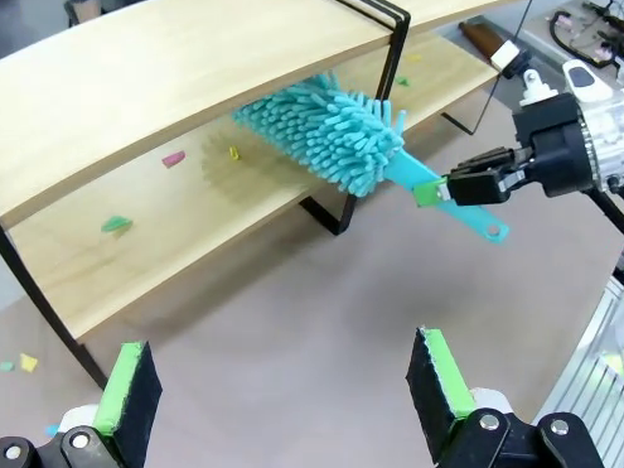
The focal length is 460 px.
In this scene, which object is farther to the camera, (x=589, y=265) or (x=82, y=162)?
(x=589, y=265)

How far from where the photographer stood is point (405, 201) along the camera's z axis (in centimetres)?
75.9

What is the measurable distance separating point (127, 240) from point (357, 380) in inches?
12.94

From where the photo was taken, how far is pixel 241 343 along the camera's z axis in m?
0.57

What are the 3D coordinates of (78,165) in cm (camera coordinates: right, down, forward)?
(-15.2, -4.5, 27.0)

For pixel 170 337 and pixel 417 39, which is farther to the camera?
pixel 417 39

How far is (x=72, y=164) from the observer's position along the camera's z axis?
270mm

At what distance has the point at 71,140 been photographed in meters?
0.28

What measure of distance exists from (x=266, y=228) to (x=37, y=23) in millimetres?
2538

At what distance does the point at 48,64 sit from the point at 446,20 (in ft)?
1.44

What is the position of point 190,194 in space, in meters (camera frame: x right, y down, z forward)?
(-0.136, -0.044, 0.500)

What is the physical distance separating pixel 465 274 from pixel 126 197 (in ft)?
1.65

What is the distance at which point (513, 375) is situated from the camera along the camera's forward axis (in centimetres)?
59.3

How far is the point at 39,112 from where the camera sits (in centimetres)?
29.5

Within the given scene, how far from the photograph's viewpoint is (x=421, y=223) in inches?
28.92

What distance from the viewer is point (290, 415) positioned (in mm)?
523

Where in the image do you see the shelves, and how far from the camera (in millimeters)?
(158, 75), 335 millimeters

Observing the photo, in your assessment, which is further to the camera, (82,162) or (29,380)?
(29,380)
